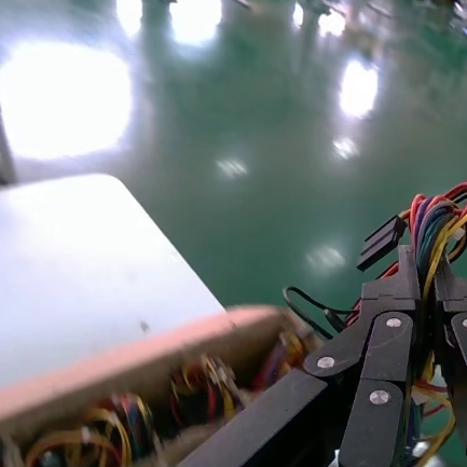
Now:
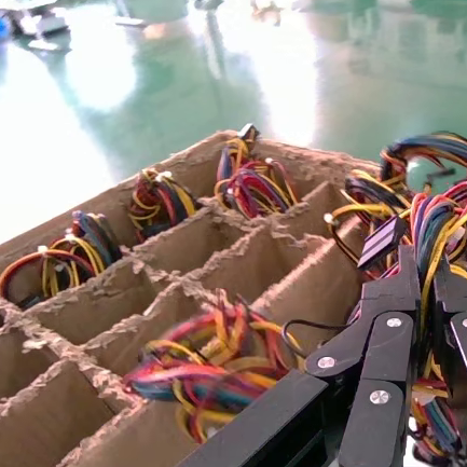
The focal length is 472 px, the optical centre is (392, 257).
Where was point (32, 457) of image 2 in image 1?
out of view
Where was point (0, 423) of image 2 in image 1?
out of view
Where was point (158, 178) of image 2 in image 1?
[213, 375]
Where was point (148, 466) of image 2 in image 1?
out of view
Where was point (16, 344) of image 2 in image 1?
out of view
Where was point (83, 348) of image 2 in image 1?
out of view
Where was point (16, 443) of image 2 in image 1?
out of view
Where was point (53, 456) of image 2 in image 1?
out of view
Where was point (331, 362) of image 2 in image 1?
on the gripper
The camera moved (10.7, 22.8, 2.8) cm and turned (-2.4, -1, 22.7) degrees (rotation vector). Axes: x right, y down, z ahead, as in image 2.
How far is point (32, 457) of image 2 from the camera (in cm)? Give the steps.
In image 1: out of view, so can't triangulate
Depth ≈ 31.0 cm
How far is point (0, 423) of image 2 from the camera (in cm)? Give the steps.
In image 1: out of view, so can't triangulate
Depth ≈ 29.0 cm
